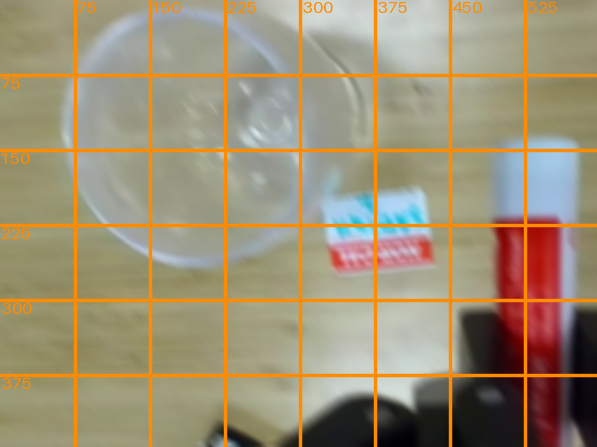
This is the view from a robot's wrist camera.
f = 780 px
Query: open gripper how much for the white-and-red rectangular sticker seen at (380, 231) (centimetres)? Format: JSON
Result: {"estimate_cm": 5.2}
